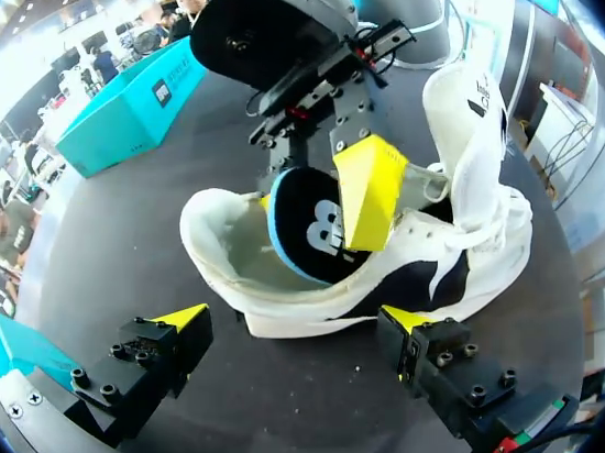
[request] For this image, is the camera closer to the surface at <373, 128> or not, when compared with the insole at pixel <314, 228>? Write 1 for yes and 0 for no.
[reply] 1
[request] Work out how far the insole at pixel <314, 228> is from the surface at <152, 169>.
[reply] Approximately 35.7 cm.
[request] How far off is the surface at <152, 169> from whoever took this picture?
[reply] Approximately 33.3 cm.
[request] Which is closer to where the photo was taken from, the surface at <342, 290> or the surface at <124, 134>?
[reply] The surface at <342, 290>.
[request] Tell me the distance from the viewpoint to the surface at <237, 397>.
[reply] Approximately 16.0 cm.
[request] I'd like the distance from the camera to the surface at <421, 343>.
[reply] Approximately 6.4 cm.
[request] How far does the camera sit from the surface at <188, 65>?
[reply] Approximately 44.0 cm.
